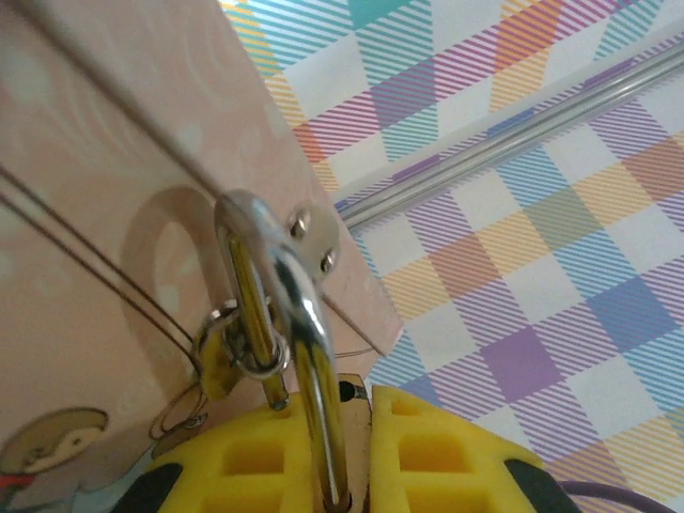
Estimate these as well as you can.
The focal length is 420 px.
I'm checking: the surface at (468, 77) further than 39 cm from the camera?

Yes.

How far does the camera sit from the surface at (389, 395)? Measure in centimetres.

8.5 cm.

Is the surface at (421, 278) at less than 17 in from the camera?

No.

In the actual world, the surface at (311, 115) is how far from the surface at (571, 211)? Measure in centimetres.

They're about 45.9 cm apart.

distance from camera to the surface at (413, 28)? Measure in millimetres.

About 471 mm.

